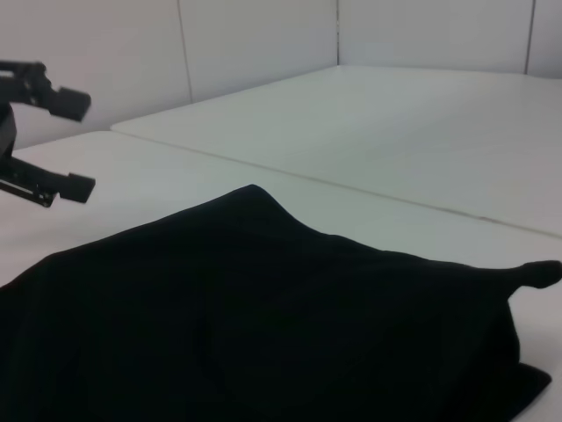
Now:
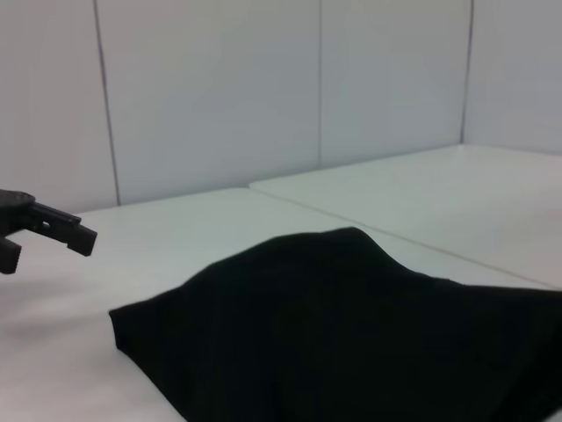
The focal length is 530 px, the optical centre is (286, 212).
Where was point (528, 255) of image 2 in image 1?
[399, 173]
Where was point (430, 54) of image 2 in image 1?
out of view
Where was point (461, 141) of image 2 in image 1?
[338, 63]
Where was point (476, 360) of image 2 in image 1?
[343, 293]
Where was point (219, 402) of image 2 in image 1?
[44, 392]
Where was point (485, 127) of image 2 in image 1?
[360, 45]
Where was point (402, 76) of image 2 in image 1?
out of view
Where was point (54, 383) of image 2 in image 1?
out of view
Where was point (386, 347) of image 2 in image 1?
[250, 293]
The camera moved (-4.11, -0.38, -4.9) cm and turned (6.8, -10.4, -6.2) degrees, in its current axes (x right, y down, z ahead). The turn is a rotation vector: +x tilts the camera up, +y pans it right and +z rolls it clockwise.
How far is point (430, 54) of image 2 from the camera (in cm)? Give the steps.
In image 1: out of view, so can't triangulate
Estimated depth ~ 110.7 cm
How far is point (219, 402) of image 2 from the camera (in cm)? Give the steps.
In image 1: (44, 392)
Lens distortion: small
With the camera's turn undone = (44, 392) rotated by (-6.8, 10.4, 6.2) degrees = (124, 428)
Disparity in x = 124 - 219 = -95 px
Pixels from centre = 124 - 286 = -162 px
Depth = (focal length * move right - pixels from centre * move ahead) / disparity = (530 * (-4.11) - (-162) * (-4.9)) / (-95) = (-2178.3 - 793.8) / (-95) = -2972.1 / (-95) = 31.3 cm
